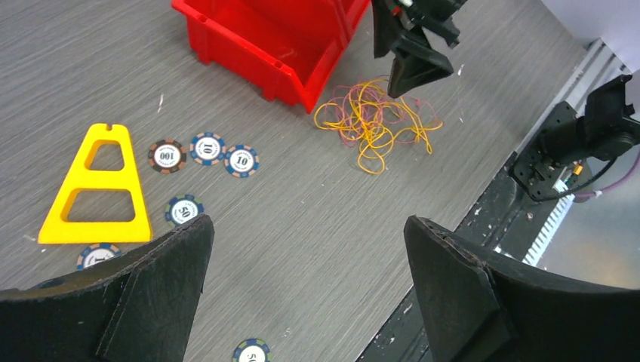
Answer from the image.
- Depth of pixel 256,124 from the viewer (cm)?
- roughly 40.6 centimeters
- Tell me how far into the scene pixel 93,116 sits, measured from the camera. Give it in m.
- roughly 0.355 meters
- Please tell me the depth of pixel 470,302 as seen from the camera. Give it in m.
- roughly 0.089 meters
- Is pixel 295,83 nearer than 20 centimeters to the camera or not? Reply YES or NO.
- NO
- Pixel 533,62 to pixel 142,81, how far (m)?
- roughly 0.632 meters
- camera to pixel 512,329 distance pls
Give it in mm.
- roughly 71 millimeters
